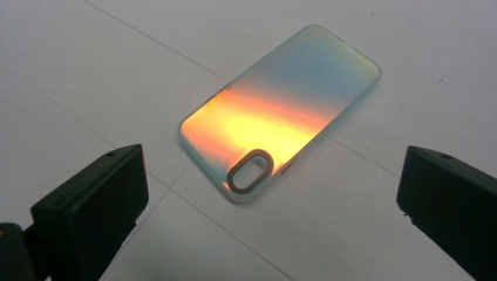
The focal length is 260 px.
The real width of the iridescent phone case located at (276,115) is roughly 7.8 cm.
